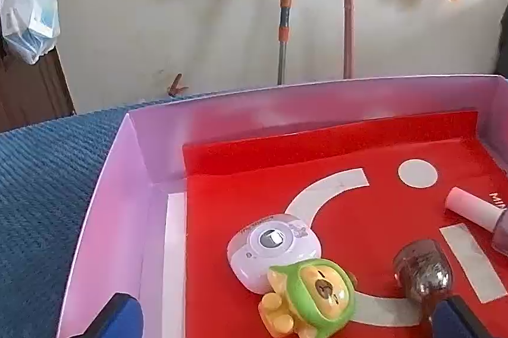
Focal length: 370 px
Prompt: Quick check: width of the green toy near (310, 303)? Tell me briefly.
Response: About 4.1 centimeters, judging by the image.

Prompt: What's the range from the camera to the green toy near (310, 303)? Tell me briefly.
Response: 16.4 centimeters.

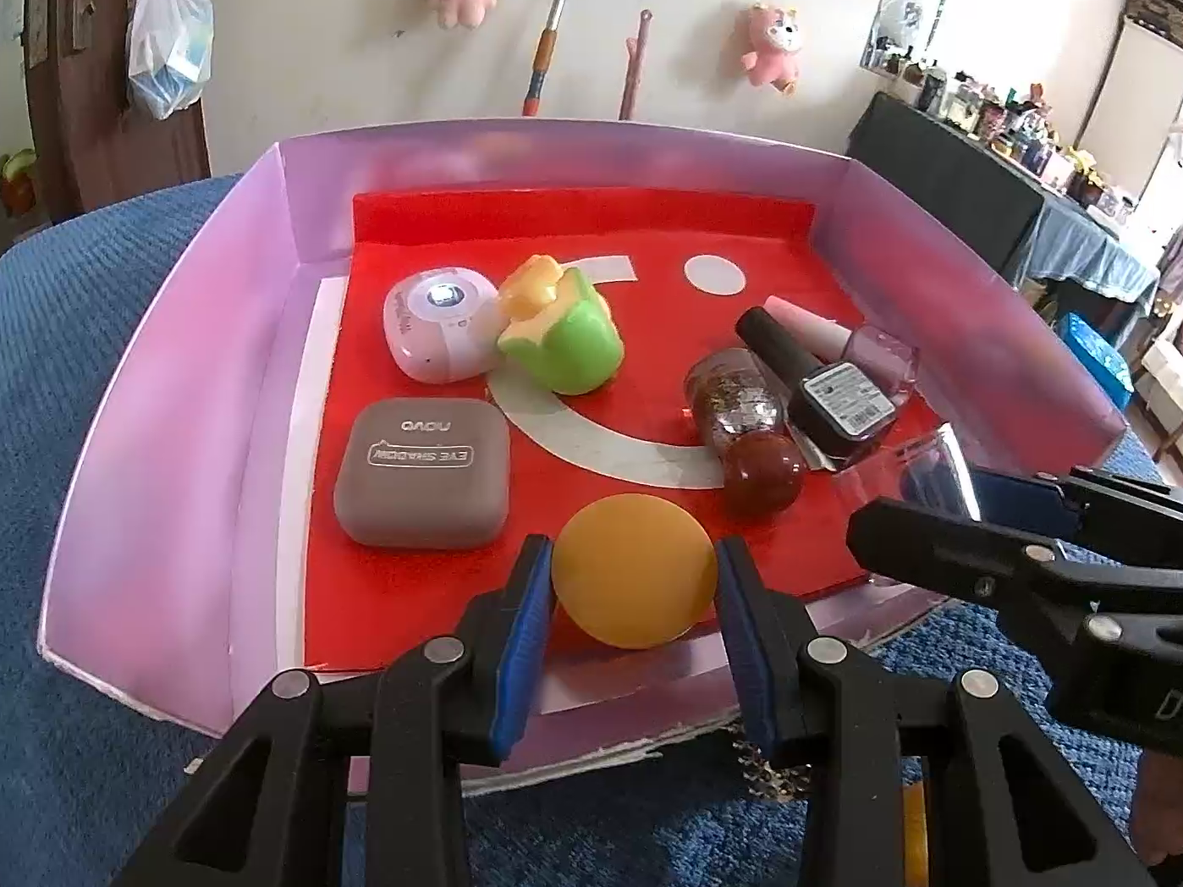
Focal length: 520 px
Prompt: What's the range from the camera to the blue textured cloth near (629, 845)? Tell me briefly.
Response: 9.3 centimeters.

